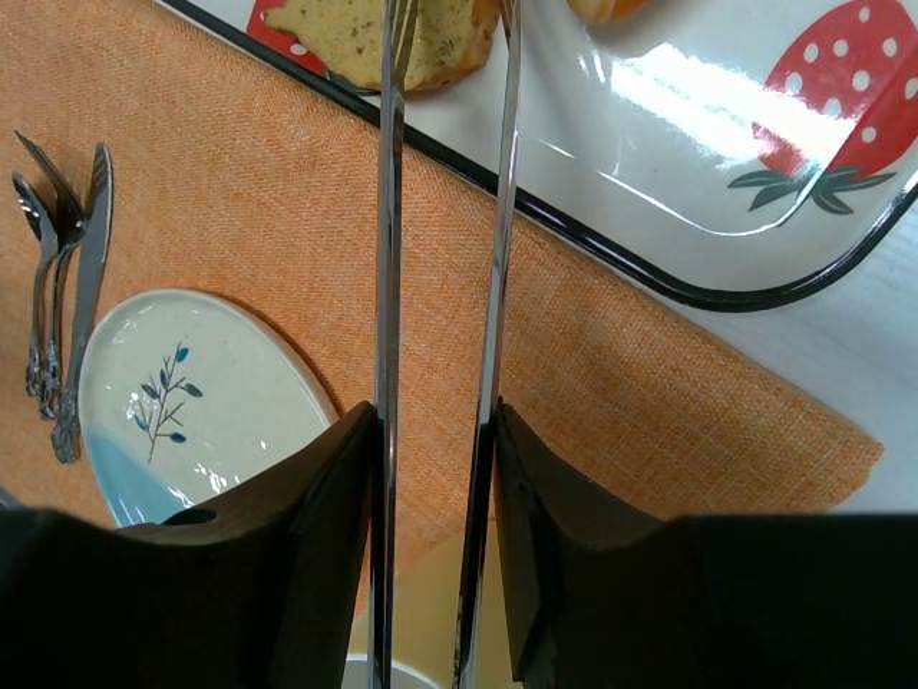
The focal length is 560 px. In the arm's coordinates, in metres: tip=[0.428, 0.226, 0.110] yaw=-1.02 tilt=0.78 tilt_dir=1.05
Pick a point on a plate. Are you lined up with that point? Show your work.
Plate: pixel (198, 398)
Where the gripper would land if it went straight down: (528, 355)
Offset right in the image ≈ -0.191 m
Offset up in the image ≈ -0.046 m
Image right, in the arm's axes = (cos(yaw), sin(yaw)) = (cos(-1.02), sin(-1.02)) = (0.523, -0.852)
Image up, in the arm's axes = (-sin(yaw), cos(yaw)) = (0.852, 0.523)
Move = offset right * image right + offset up * image up = -0.191 * (0.523, -0.852) + (-0.046) * (0.852, 0.523) = (-0.139, 0.139) m
Target = tip + move = (0.428, 0.226) + (-0.139, 0.139) = (0.289, 0.365) m
Distance to move = sqrt((-0.139)^2 + 0.139^2) = 0.197 m
Lined up (within 0.02 m)? 0.197 >= 0.02, so no
